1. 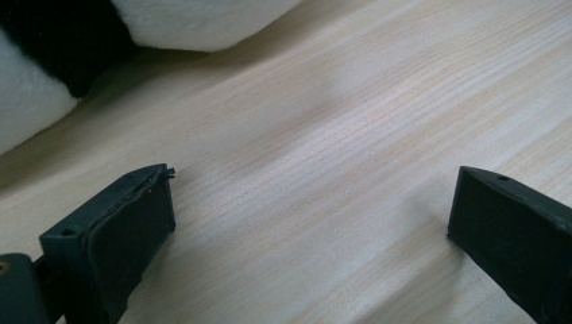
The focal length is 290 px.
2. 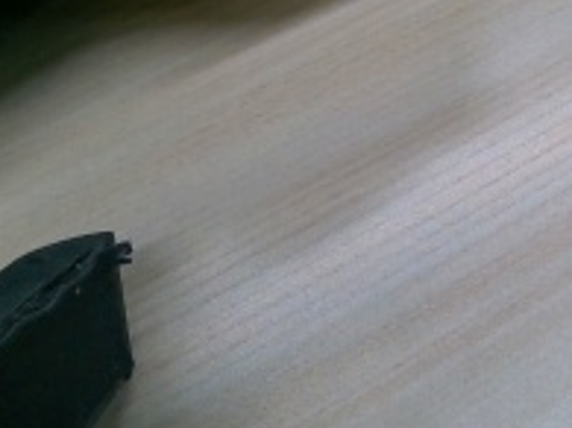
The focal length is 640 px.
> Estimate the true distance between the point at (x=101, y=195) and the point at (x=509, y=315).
2.9 in
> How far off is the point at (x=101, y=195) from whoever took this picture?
Its depth is about 4.7 in.
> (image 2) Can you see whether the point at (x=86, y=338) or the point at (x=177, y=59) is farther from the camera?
The point at (x=177, y=59) is further.
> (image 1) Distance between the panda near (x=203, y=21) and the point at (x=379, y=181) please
I get 3.4 in.
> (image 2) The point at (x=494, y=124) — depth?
4.6 in or so.
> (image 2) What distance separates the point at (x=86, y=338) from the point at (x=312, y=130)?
Close to 2.3 in.
